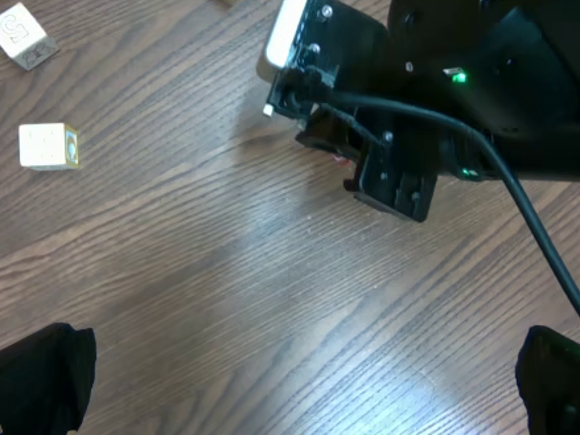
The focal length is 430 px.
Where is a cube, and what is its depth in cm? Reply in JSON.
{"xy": [16, 31], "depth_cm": 30.1}
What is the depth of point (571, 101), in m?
0.140
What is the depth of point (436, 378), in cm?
36.2
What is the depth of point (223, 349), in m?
0.340
